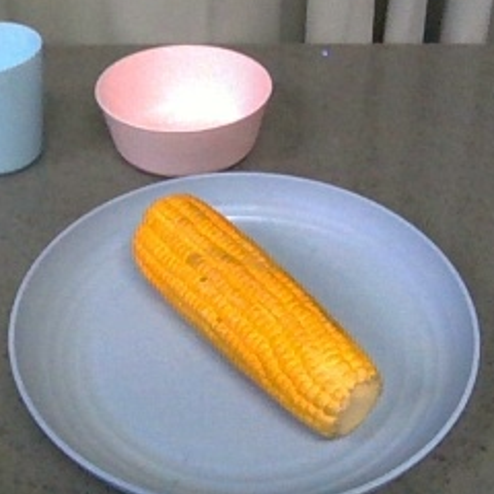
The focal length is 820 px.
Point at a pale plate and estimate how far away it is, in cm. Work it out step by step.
Position in the image: (93, 381)
Endpoints: (9, 344), (480, 344)
Apparent span = 480 - 9 = 471 px
True span ~ 21.8 cm
Depth = focal length * true span / apparent span = 820 * 21.8 / 471 = 38.0 cm
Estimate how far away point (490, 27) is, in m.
0.724
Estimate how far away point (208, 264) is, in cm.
39.4
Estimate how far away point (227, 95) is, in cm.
59.1
